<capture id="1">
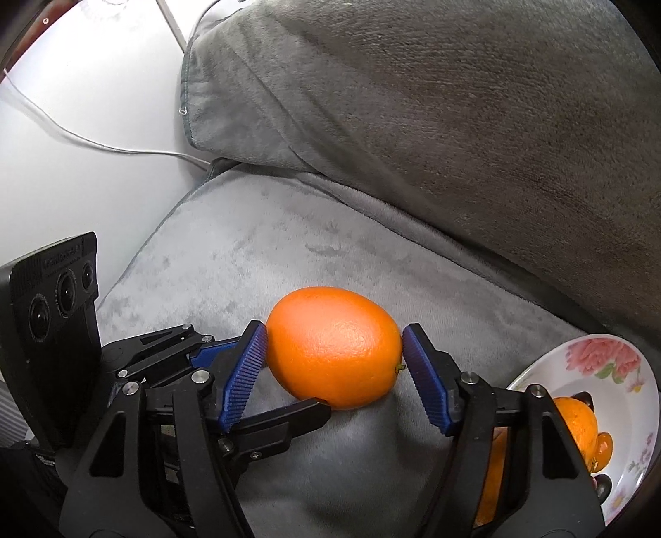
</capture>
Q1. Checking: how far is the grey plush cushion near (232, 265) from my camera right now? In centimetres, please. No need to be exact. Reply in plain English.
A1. Somewhere near 22 cm.

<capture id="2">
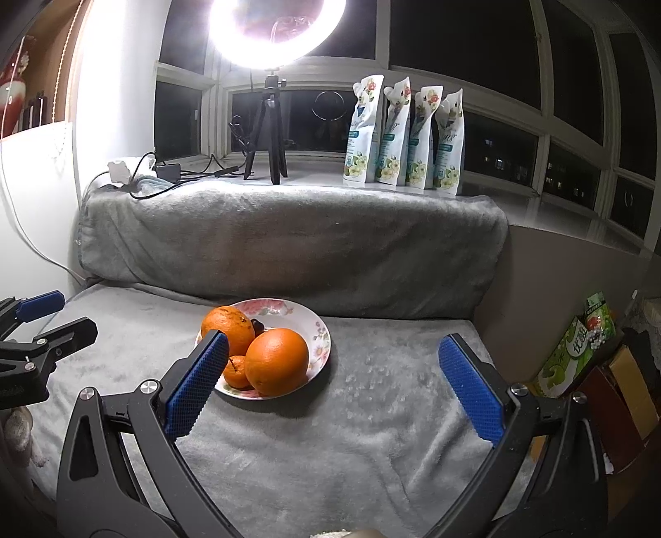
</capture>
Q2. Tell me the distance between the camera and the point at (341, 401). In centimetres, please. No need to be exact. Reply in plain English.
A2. Its depth is about 26 cm.

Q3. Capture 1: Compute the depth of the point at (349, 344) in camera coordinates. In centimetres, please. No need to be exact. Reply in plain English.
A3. I'd estimate 10 cm.

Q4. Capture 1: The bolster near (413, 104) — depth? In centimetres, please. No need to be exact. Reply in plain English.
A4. 10 cm or so.

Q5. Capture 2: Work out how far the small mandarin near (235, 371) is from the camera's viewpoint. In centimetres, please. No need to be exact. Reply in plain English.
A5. I'd estimate 24 cm.

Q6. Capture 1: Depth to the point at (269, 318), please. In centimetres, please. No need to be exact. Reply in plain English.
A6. Close to 13 cm.

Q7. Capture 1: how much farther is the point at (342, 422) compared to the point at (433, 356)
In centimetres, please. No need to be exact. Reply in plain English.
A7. Something like 4 cm.

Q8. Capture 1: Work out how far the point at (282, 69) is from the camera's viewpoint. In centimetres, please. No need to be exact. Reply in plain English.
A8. 14 cm, roughly.

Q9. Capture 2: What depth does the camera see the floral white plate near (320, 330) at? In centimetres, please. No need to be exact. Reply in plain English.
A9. That's 33 cm.

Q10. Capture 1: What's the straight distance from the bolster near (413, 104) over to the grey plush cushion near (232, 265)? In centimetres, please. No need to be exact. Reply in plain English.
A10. Roughly 20 cm.

